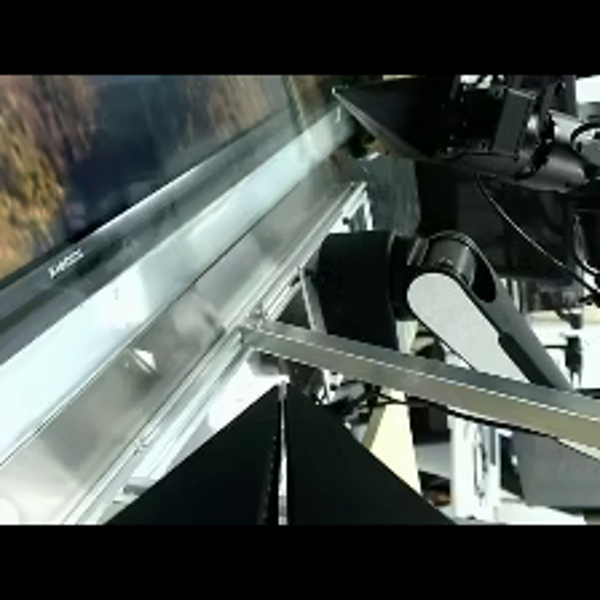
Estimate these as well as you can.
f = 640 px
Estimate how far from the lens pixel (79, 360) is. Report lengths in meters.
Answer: 0.358 m
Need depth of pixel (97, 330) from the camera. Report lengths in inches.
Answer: 14.7 in
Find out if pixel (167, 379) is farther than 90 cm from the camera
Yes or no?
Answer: No
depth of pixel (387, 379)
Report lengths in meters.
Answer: 0.410 m
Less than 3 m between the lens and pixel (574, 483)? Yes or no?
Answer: Yes
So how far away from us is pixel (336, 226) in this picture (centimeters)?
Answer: 68.4 cm
